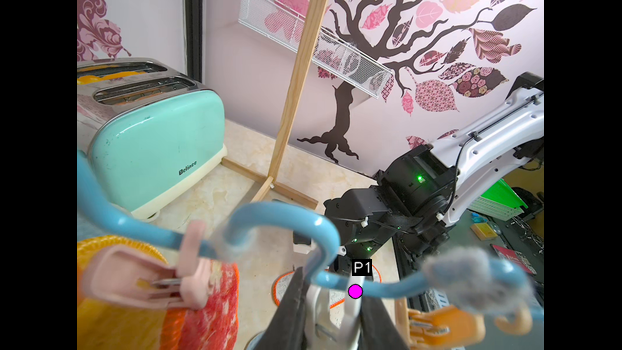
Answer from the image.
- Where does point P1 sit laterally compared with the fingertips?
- Right by 1.0 centimetres
